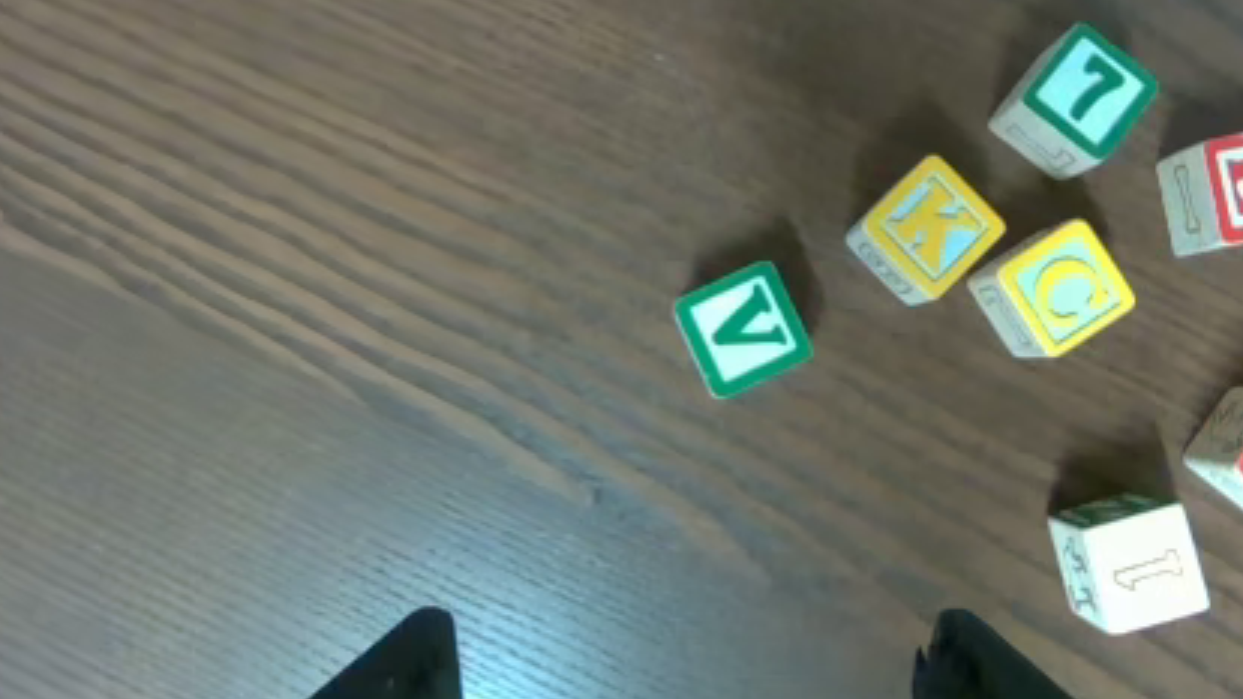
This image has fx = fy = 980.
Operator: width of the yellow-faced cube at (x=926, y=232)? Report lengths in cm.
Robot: 3.4
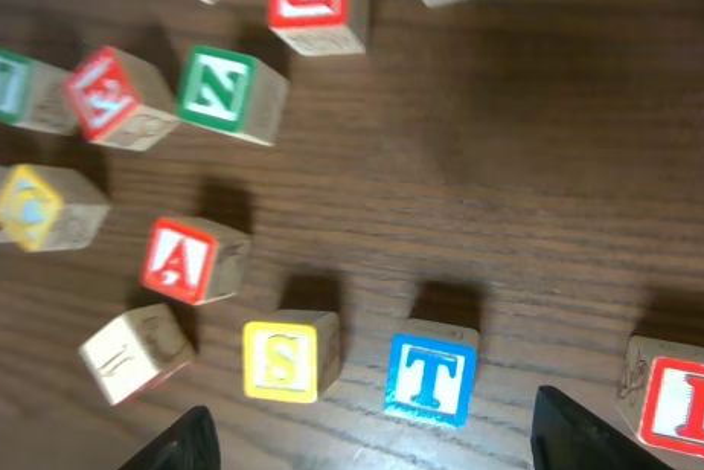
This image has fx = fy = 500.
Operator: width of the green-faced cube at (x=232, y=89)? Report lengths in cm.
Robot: 4.1
